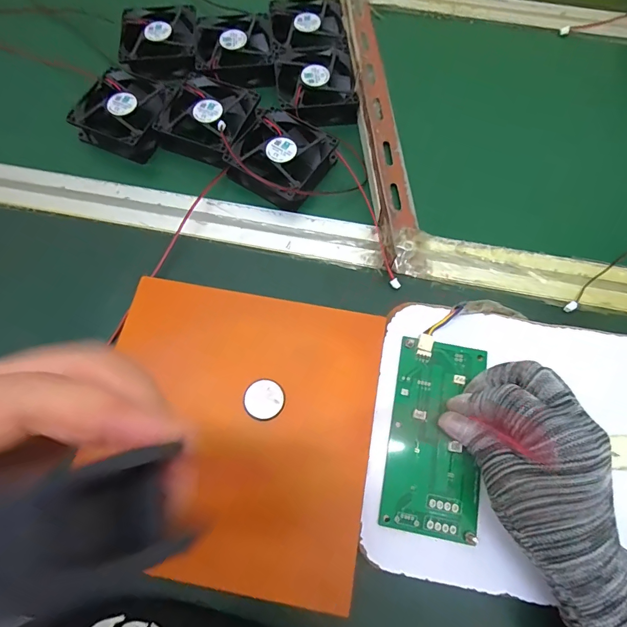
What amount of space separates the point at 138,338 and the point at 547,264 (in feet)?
1.144

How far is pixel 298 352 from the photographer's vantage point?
0.302 m

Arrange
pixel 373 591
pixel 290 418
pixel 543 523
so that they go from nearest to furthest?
pixel 543 523
pixel 290 418
pixel 373 591

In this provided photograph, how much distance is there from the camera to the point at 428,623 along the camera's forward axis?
29.7 cm

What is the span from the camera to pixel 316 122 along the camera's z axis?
1.305 ft

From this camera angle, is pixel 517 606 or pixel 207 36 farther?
pixel 207 36

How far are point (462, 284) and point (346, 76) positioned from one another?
0.252 m

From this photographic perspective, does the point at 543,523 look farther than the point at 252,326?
No

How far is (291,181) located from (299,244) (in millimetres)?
56

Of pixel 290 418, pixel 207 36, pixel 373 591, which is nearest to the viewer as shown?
pixel 290 418

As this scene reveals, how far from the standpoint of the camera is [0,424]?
0.328ft

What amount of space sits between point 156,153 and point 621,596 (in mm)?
488

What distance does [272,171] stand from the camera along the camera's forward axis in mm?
357

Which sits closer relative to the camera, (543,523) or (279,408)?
(543,523)

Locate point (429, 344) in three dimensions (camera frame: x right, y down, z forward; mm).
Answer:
(88, 24, 296)

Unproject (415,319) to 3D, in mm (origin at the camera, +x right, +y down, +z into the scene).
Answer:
(81, 5, 308)

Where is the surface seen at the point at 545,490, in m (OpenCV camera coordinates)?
(0.126, 0.096, 0.208)

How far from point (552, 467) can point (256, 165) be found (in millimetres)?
325

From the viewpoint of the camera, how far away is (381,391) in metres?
0.289

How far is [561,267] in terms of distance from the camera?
34.4 cm

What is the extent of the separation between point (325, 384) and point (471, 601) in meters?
0.208

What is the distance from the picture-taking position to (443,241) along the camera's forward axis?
35.4 centimetres

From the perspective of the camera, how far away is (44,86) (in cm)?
75.0
